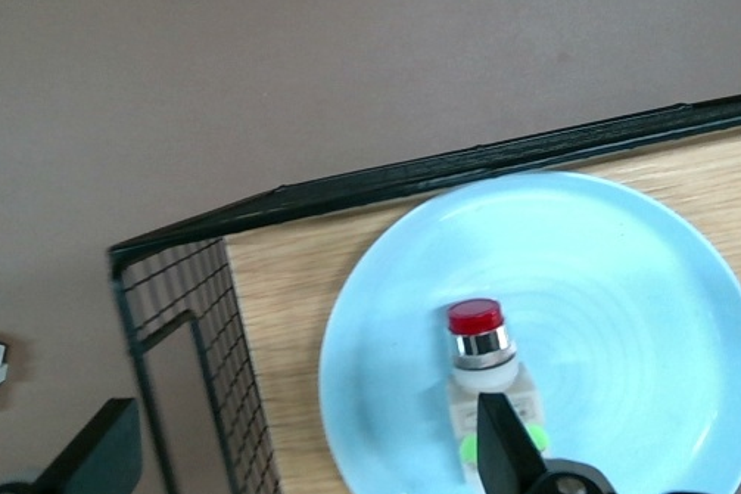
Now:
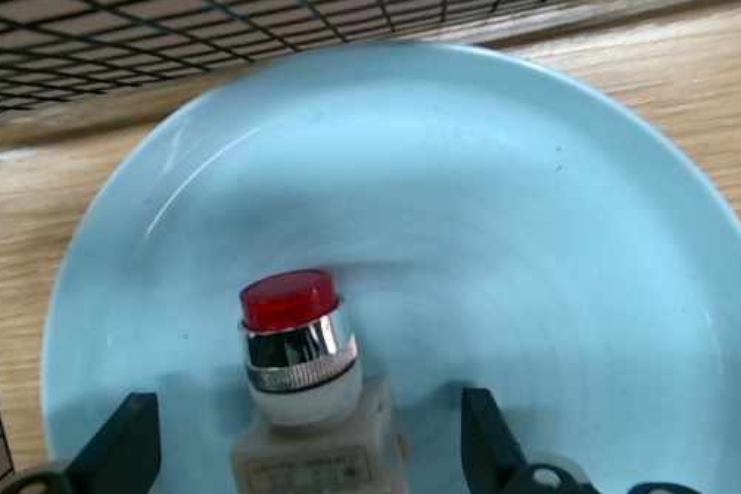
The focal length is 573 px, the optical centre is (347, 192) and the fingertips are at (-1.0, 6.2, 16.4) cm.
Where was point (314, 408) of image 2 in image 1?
[495, 379]
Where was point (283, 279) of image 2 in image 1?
[470, 305]
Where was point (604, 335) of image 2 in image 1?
[652, 334]
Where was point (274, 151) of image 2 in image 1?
[454, 229]
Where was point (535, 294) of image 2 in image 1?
[611, 309]
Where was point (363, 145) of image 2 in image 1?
[507, 224]
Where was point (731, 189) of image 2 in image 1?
[719, 244]
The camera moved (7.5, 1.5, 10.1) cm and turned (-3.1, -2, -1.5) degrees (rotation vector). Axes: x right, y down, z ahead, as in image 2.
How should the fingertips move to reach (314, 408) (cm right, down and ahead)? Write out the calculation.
Match in image 1: (495, 379)
Lens distortion: small
Corrected for the turn = (495, 379) rotated by (3.1, 2, 1.5) degrees = (509, 351)
Shift in x = 509 - 314 = 195 px
Pixels from centre = 509 - 347 = 162 px
Depth = (focal length * move right - pixels from centre * move ahead) / shift = (573 * 7.5 - 162 * 10.1) / 195 = (4297.5 - 1636.2) / 195 = 2661.3 / 195 = 13.6 cm
Right of the camera = (x - centre x) * depth / focal length = (314 - 347) * 13.6 / 573 = -0.8 cm
Down from the camera = (y - centre y) * depth / focal length = (408 - 192) * 13.6 / 573 = 5.1 cm
Offset = (right, down, depth) - fingertips = (-0.8, 5.1, 13.6) - (-1.0, 6.2, 16.4) = (0.2, -1.1, -2.8) cm
Would the fingertips close on that exact spot? maybe
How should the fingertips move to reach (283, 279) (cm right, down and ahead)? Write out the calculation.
Match in image 1: (470, 305)
Lens distortion: small
Corrected for the turn = (470, 305) rotated by (3.1, 2, 1.5) degrees = (487, 277)
Shift in x = 487 - 283 = 204 px
Pixels from centre = 487 - 347 = 140 px
Depth = (focal length * move right - pixels from centre * move ahead) / shift = (573 * 7.5 - 140 * 10.1) / 204 = (4297.5 - 1414) / 204 = 2883.5 / 204 = 14.1 cm
Right of the camera = (x - centre x) * depth / focal length = (283 - 347) * 14.1 / 573 = -1.6 cm
Down from the camera = (y - centre y) * depth / focal length = (279 - 192) * 14.1 / 573 = 2.1 cm
Offset = (right, down, depth) - fingertips = (-1.6, 2.1, 14.1) - (-1.0, 6.2, 16.4) = (-0.6, -4.1, -2.3) cm
Would the fingertips close on that exact spot? no
